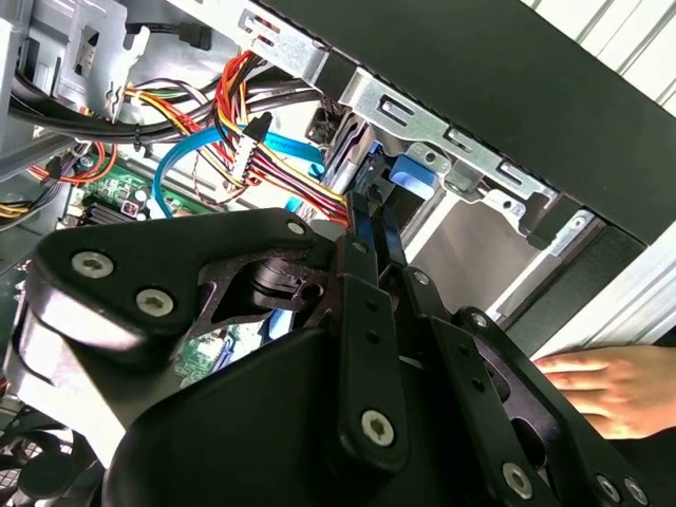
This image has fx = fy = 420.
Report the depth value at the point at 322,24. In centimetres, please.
11.6 centimetres
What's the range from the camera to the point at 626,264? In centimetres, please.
15.1 centimetres
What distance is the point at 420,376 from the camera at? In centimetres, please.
9.2 centimetres
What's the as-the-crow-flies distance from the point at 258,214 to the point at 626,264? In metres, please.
0.134 metres
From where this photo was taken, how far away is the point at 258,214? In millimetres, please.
108 millimetres
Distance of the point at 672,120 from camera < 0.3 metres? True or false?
true
